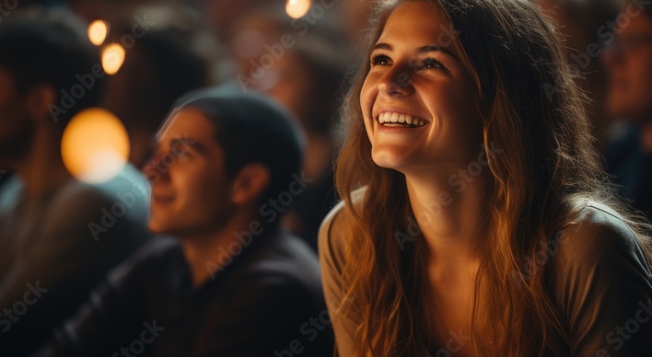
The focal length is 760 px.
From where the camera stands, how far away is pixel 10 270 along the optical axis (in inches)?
119

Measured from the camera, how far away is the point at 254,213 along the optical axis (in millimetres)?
2555

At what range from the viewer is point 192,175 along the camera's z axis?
252 centimetres

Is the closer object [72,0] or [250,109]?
[250,109]

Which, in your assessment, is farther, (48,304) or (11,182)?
(11,182)

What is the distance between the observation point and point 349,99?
2002 mm

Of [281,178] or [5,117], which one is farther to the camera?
[5,117]

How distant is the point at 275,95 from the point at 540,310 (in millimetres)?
2642

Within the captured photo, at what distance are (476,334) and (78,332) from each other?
4.74 feet

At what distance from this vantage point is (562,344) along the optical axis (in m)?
1.67

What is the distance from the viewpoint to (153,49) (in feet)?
12.5

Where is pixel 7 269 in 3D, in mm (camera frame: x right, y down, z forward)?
(-1265, 361, 3072)

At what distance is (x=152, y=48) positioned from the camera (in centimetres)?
382

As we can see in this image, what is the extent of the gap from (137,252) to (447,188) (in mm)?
1479

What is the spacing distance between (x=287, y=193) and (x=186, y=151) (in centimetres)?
37

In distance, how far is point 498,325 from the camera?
1701 millimetres

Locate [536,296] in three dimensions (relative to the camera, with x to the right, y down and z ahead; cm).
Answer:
(45, 25, 164)

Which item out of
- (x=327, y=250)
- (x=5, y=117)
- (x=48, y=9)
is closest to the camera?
(x=327, y=250)

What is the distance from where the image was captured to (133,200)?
3.02m

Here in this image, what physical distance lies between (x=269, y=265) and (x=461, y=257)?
0.81m

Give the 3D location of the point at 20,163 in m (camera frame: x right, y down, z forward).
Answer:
(-1.28, -0.06, 3.23)

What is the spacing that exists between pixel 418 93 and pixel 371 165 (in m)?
0.30

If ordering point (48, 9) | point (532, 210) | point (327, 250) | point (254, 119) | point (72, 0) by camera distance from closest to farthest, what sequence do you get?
point (532, 210)
point (327, 250)
point (254, 119)
point (48, 9)
point (72, 0)
